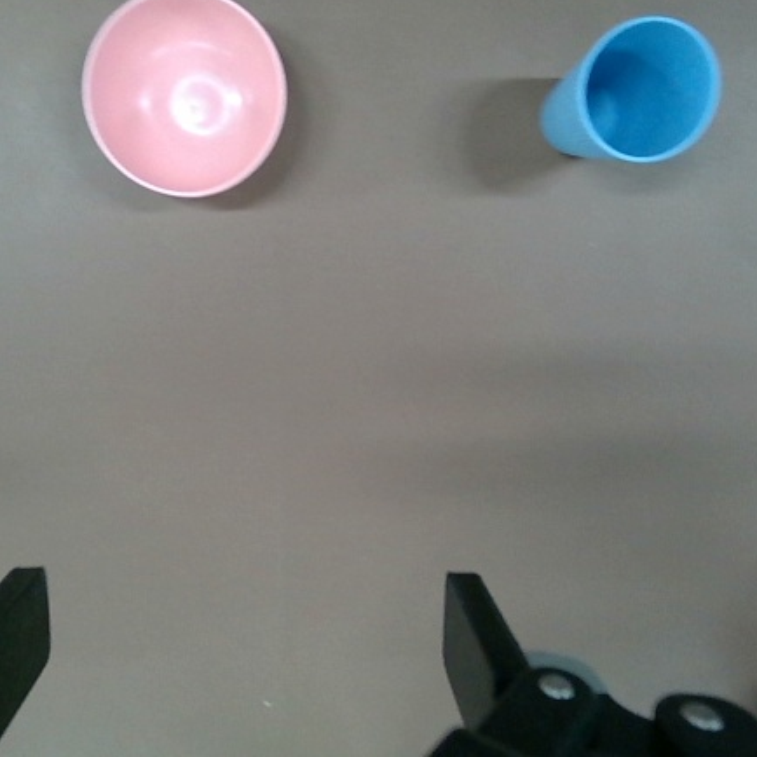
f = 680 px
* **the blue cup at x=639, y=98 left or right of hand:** right
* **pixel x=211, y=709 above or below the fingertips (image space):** below
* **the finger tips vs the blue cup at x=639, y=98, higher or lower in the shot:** lower
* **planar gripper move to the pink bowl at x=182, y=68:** left 6.8 cm, then up 21.5 cm
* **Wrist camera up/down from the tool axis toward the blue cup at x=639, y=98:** up
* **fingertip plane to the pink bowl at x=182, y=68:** 34.2 cm
